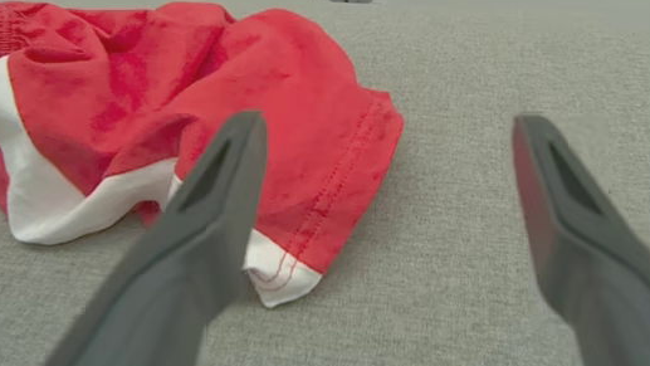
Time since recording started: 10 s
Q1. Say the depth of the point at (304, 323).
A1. 237 millimeters

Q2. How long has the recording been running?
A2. The recording has been running for 10 seconds.

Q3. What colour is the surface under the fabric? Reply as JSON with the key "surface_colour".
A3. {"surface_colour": "grey"}

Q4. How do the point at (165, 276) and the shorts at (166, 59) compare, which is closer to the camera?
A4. the point at (165, 276)

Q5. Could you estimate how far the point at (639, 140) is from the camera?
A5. 297 millimeters

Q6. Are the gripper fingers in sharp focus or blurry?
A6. Blurry.

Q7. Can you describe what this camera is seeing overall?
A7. A crumpled piece of clothing lies on a flat, textured surface, towards the left of the view. Two gripper fingers reach in from the bottom left and right, with the space between them mostly empty.

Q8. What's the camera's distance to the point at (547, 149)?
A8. 95 millimeters

